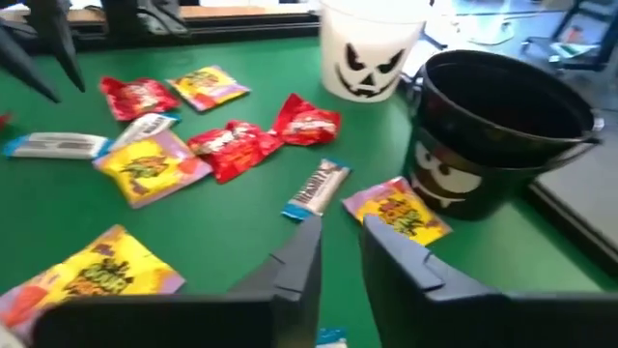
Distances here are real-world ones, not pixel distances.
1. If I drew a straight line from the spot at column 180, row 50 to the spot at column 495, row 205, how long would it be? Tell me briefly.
~489 millimetres
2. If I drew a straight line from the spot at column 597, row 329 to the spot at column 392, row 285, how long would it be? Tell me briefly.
~43 millimetres
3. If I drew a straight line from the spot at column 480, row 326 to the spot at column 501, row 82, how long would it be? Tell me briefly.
~351 millimetres
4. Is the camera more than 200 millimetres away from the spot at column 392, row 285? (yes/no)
No.
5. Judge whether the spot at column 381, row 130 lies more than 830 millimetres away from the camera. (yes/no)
No.
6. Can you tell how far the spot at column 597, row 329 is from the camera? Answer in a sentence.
The camera is 36 millimetres from the spot at column 597, row 329.
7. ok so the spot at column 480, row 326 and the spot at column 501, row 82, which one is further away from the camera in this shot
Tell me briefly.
The spot at column 501, row 82, it's more distant.
